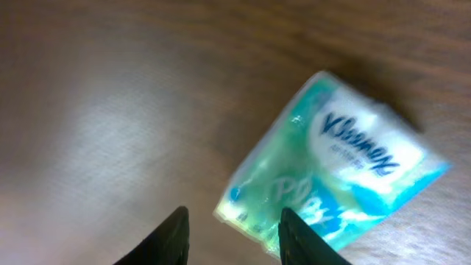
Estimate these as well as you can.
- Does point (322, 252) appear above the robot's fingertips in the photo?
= no
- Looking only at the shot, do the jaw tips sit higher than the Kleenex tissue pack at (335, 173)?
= no
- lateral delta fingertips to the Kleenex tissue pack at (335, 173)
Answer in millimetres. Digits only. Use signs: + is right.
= 43
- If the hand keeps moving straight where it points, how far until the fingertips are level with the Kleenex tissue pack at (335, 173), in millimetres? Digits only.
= 12
